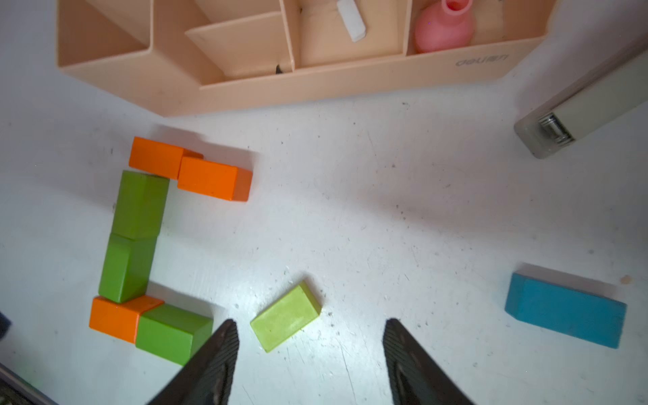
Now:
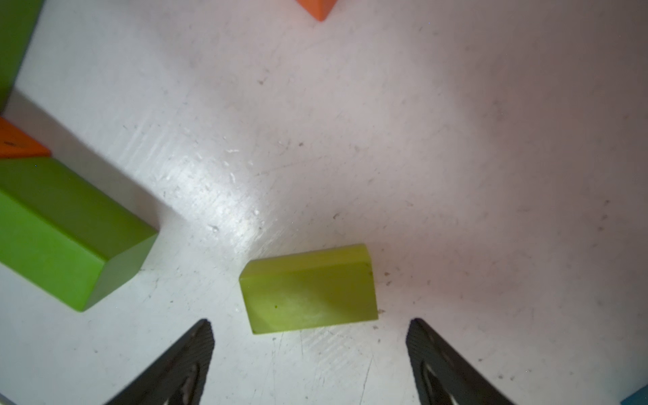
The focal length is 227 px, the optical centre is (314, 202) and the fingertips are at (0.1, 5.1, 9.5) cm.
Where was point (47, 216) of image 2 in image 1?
[168, 324]
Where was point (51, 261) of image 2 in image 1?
[171, 344]
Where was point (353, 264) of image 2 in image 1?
[297, 290]
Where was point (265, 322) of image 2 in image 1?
[268, 342]
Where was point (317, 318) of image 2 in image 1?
[291, 327]
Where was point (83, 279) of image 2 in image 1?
[185, 347]
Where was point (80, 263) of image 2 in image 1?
[182, 340]
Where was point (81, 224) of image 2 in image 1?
[180, 323]
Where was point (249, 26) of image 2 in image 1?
[223, 215]
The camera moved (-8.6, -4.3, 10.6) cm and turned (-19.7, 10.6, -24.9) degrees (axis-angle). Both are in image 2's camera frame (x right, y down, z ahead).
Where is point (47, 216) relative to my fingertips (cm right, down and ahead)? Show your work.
In image 1: (168, 324)
Lens distortion: small, but non-square pixels can throw off triangulation
Estimated depth ≈ 8.7 cm
Right of the camera = (x - centre x) × depth / focal length = (47 - 314) × 8.7 / 227 = -10.2 cm
Down from the camera = (y - centre y) × depth / focal length = (216 - 202) × 8.7 / 227 = 0.5 cm
Offset = (right, down, depth) - fingertips = (-10.2, 0.5, 8.7) - (0.1, 5.1, 9.5) = (-10.3, -4.6, -0.8) cm
Between the fingers? no
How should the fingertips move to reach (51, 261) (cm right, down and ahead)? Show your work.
In image 1: (171, 344)
Lens distortion: small, but non-square pixels can throw off triangulation
Estimated depth ≈ 9.1 cm
Right of the camera ≈ -10.6 cm
Down from the camera ≈ 2.2 cm
Offset = (right, down, depth) - fingertips = (-10.6, 2.2, 9.1) - (0.1, 5.1, 9.5) = (-10.7, -2.9, -0.4) cm
Between the fingers? no
